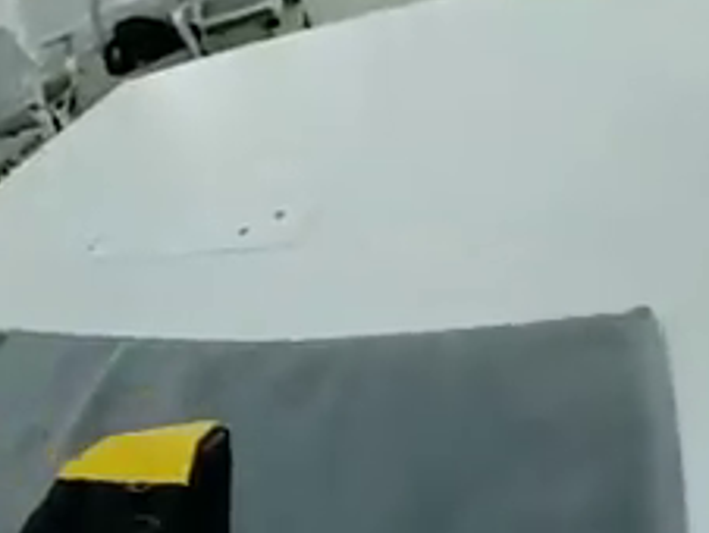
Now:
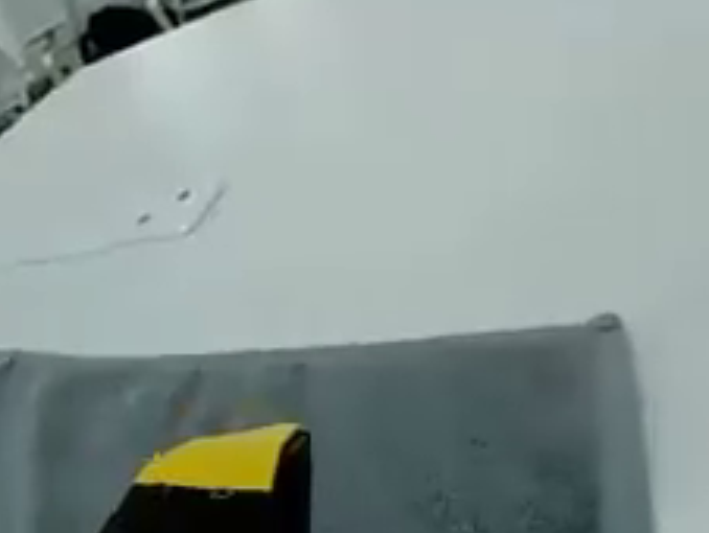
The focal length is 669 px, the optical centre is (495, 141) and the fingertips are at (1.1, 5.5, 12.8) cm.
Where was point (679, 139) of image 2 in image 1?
[690, 192]
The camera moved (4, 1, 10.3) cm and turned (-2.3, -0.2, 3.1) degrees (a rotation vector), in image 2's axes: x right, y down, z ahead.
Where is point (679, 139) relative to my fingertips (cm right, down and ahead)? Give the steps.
Same point in image 1: (690, 192)
Lens distortion: too large to triangulate
Depth by eye ≈ 29.4 cm
Right of the camera ≈ 8.3 cm
Down from the camera ≈ -0.1 cm
From the fingertips = (right, down, depth) − fingertips = (8.3, -0.1, 29.4) − (1.1, 5.5, 12.8) = (7.2, -5.6, 16.6) cm
Between the fingers? no
